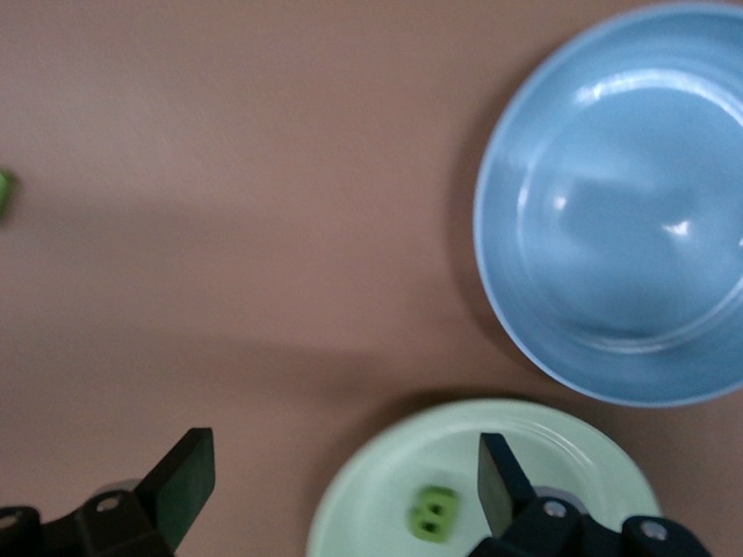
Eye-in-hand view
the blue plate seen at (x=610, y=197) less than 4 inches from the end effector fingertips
no
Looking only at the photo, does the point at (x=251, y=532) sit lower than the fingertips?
yes
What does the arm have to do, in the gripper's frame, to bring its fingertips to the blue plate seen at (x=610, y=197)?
right 5.2 inches, up 4.0 inches, forward 3.1 inches
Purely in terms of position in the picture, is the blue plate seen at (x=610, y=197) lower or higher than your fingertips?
higher
